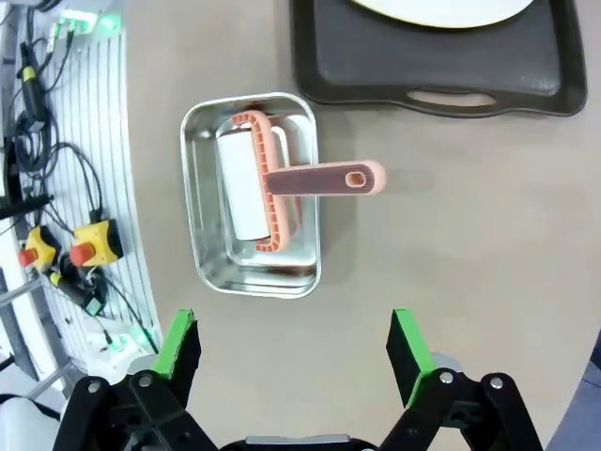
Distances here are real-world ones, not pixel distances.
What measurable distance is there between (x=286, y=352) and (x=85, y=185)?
517 millimetres

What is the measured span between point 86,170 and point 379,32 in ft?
1.932

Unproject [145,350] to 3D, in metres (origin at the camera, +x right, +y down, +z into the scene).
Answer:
(-0.336, 0.257, 0.651)

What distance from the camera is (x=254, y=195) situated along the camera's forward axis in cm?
30.6

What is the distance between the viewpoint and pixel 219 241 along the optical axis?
0.361 metres

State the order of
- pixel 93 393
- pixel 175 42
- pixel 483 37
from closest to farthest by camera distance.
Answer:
pixel 93 393 → pixel 483 37 → pixel 175 42

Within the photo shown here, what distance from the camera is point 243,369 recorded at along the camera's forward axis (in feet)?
1.391

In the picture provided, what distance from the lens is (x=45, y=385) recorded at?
70.2 centimetres

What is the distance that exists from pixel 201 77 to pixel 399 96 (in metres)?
0.208

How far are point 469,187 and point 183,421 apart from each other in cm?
30.8

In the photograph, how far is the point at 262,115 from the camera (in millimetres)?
284

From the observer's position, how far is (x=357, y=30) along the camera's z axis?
0.922ft

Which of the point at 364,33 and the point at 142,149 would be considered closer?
the point at 364,33

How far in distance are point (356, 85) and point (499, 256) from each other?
220mm

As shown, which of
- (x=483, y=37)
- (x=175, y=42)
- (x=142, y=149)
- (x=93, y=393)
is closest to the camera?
(x=93, y=393)

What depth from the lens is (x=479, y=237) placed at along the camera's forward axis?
30.8cm

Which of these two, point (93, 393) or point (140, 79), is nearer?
point (93, 393)

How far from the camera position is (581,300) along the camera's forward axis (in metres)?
0.291

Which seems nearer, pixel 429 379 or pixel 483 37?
pixel 429 379

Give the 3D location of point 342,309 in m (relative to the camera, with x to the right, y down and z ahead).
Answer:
(0.045, 0.086, 0.365)

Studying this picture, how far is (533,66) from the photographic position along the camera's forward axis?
0.243m

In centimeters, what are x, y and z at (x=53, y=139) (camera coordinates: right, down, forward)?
(-53.7, -19.9, 58.3)

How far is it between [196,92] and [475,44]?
0.950 ft
